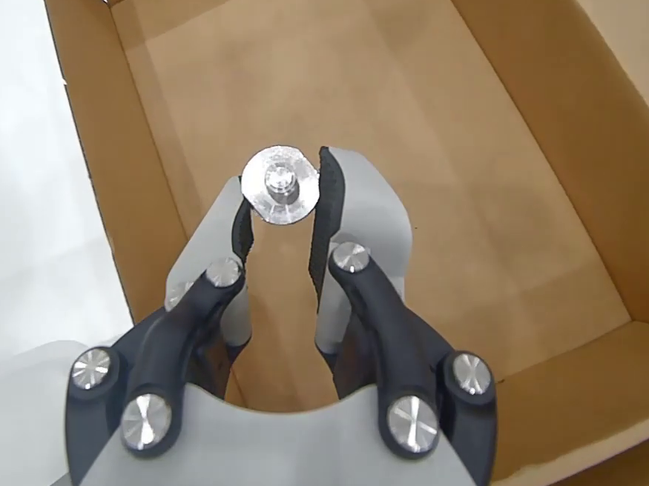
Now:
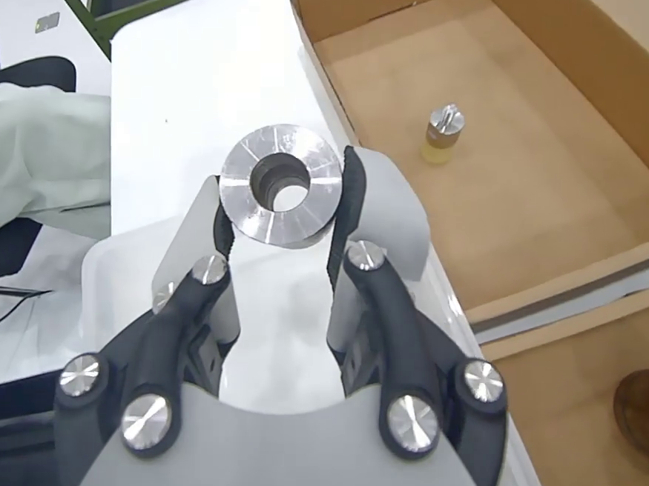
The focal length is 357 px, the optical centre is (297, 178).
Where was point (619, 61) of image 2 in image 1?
[566, 67]
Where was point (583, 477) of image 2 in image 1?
out of view
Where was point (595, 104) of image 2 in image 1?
[524, 117]
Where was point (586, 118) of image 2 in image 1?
[506, 141]
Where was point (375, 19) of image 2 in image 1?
out of view
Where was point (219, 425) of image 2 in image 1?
on the gripper
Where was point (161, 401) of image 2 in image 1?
on the gripper
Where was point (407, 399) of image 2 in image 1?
on the gripper
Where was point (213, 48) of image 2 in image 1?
out of view
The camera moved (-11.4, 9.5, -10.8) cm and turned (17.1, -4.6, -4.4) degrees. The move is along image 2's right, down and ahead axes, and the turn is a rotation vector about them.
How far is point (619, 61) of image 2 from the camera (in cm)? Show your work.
Match in image 1: (566, 67)
Lens distortion: too large to triangulate
Depth by eye ≈ 25.3 cm
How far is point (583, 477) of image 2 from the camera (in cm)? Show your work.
Match in image 1: out of view, so can't triangulate
Depth by eye ≈ 18.6 cm
